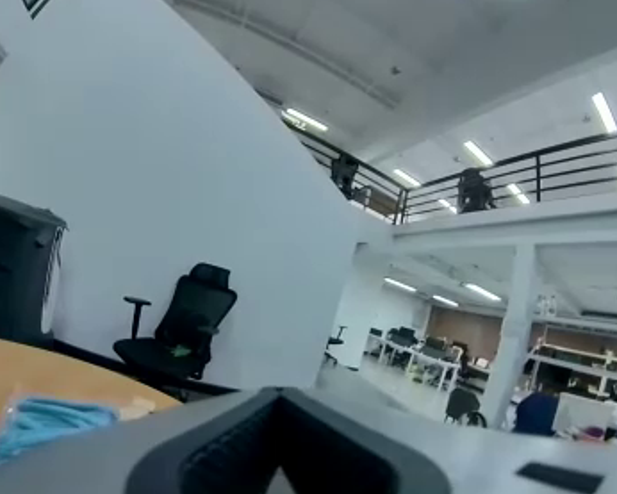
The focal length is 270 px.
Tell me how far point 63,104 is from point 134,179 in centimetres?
89.1

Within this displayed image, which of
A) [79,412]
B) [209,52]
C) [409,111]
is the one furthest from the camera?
[409,111]

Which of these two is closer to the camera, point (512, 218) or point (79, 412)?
point (79, 412)

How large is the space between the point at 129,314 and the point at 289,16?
17.405 ft

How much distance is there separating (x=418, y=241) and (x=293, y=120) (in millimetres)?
4401

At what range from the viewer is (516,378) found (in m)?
2.312

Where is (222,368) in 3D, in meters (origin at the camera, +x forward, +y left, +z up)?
(2.020, 0.702, -1.003)

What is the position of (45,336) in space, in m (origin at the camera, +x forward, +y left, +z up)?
(1.245, 1.719, -0.581)

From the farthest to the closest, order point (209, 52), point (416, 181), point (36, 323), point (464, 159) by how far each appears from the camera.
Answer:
point (416, 181) → point (464, 159) → point (209, 52) → point (36, 323)

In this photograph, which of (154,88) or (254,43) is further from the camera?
(254,43)

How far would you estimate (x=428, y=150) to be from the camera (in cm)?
626.4

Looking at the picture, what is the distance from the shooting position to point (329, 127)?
22.276 feet

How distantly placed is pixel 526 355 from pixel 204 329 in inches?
125.16

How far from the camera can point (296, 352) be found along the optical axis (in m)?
2.342

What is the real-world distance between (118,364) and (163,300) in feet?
2.102

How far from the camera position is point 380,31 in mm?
3960

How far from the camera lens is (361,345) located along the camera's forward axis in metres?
5.576

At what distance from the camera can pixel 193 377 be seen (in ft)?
4.662

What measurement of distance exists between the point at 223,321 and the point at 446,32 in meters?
5.386

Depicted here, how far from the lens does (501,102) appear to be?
3306mm

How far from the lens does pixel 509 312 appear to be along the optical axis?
8.356 ft

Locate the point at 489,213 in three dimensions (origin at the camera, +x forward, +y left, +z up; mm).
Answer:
(3064, -2264, 433)
